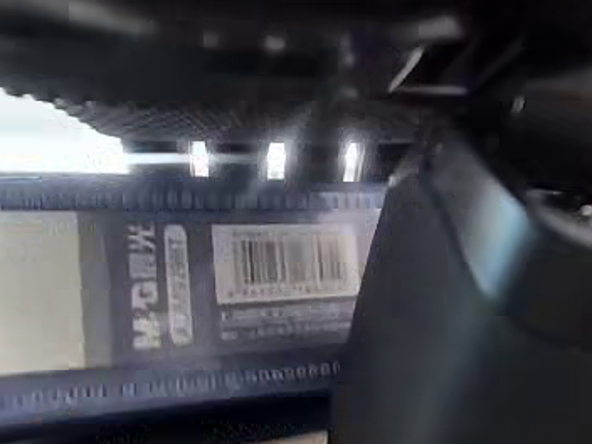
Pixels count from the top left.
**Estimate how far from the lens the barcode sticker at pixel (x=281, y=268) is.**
0.086 meters

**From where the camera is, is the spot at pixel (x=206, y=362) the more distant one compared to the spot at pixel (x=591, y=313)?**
yes

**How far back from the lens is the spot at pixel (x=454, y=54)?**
0.053 meters

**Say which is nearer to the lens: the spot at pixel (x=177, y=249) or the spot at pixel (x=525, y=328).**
the spot at pixel (x=525, y=328)

